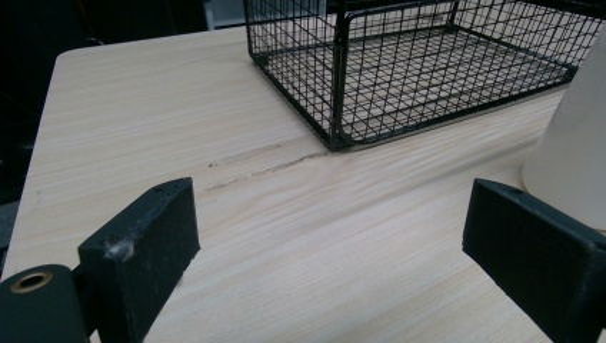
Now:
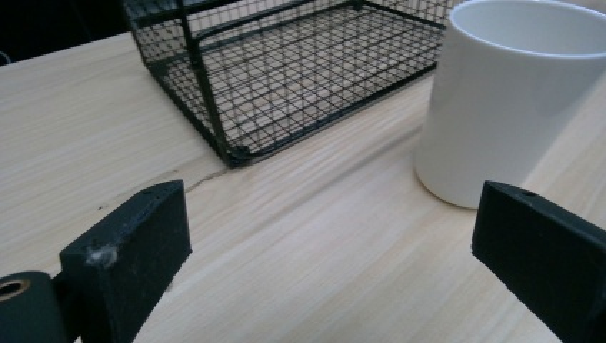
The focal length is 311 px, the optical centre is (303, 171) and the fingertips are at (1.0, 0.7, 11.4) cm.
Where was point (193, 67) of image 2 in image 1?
[336, 44]
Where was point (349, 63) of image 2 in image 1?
[448, 78]
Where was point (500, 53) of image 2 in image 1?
out of view
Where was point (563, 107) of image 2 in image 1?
out of view
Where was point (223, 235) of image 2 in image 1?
[326, 208]
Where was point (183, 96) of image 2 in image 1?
[287, 84]
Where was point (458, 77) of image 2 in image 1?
out of view
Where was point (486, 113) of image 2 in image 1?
out of view
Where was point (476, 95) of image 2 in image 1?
out of view
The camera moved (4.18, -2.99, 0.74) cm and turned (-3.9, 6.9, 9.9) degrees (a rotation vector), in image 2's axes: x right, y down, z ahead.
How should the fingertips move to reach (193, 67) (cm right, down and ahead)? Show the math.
In image 1: (336, 44)
Lens distortion: small
With the camera's turn undone = (336, 44) rotated by (3.9, -6.9, -9.9) degrees = (274, 18)
Shift in x = 274 − 193 = 81 px
Pixels from centre = 274 − 303 = -29 px
Depth = (focal length × move right − pixels from centre × move ahead) ÷ shift = (311 × 4.18 − (-29) × 0.74) ÷ 81 = (1299.98 − (-21.46)) ÷ 81 = 1321.44 ÷ 81 = 16.3 cm
Right of the camera = (x − centre x) × depth ÷ focal length = (193 − 303) × 16.3 ÷ 311 = -5.8 cm
Down from the camera = (y − centre y) × depth ÷ focal length = (67 − 171) × 16.3 ÷ 311 = -5.5 cm
From the fingertips = (right, down, depth) − fingertips = (-5.8, -5.5, 16.3) − (1.0, 0.7, 11.4) = (-6.8, -6.2, 4.9) cm
If I closed now, would that point be between the fingertips? no
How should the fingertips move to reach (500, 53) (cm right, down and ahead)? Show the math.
In image 1: out of view, so can't triangulate
Estimated depth ≈ 12.6 cm
Right of the camera = (x − centre x) × depth ÷ focal length = (500 − 303) × 12.6 ÷ 311 = 8.0 cm
Down from the camera = (y − centre y) × depth ÷ focal length = (53 − 171) × 12.6 ÷ 311 = -4.8 cm
From the fingertips = (right, down, depth) − fingertips = (8.0, -4.8, 12.6) − (1.0, 0.7, 11.4) = (7.0, -5.5, 1.2) cm
If I closed now, would that point be between the fingertips? no
